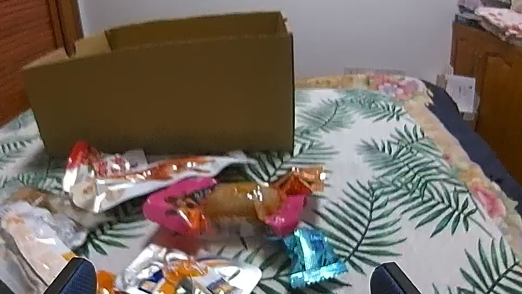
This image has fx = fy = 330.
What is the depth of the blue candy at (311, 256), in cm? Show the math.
Actual size: about 3.8 cm
Opposite edges: (302, 226), (320, 284)
Size in pixels = sqrt((320 - 302)^2 + (284 - 226)^2) = 61 px
Distance = focal length * actual size / size in pixels = 330 * 3.8 / 61 = 20.6 cm
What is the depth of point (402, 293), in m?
0.084
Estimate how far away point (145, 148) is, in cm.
35.8
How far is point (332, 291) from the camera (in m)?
0.193
